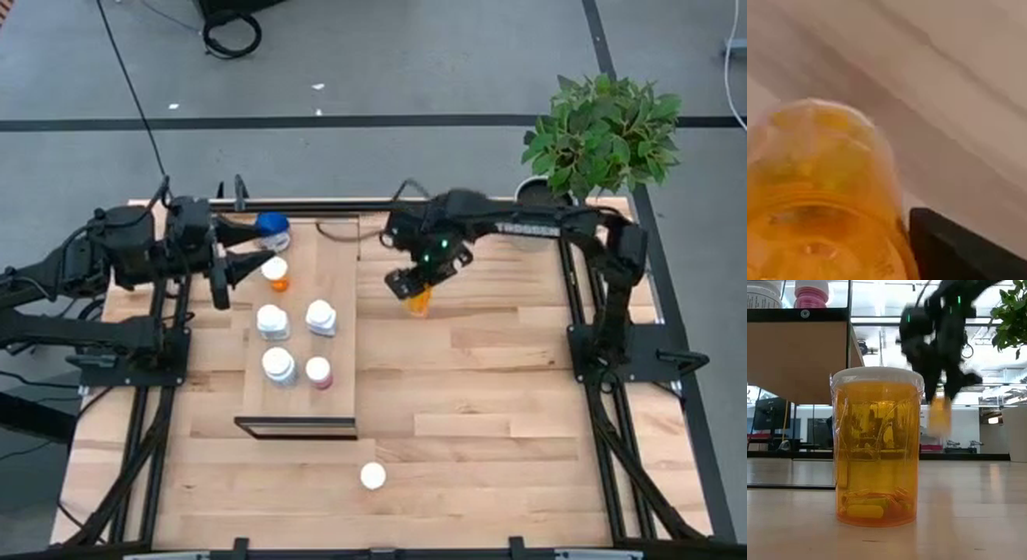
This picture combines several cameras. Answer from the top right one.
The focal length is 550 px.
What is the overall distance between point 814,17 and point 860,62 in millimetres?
23

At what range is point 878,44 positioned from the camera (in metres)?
0.20

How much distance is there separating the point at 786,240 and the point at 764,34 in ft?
0.41

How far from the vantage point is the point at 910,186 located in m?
0.22

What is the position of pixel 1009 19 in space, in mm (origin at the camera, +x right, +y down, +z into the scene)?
(39, -41, 196)

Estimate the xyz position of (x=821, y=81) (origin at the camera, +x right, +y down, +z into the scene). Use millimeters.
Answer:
(-25, -22, 204)

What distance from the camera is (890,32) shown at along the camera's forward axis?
0.648 feet

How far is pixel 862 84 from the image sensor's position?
20.4 cm

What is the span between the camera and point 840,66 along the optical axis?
202 mm

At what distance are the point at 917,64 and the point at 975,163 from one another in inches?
1.70

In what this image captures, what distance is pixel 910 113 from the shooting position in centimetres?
20.7

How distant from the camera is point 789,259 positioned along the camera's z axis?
0.09 m

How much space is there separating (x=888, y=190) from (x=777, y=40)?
109mm

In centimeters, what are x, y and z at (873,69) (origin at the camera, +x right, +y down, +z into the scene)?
(-0.6, -2.6, 20.2)

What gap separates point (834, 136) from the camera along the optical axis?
115 millimetres

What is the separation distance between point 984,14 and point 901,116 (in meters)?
0.04

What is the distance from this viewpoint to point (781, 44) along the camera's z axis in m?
0.20
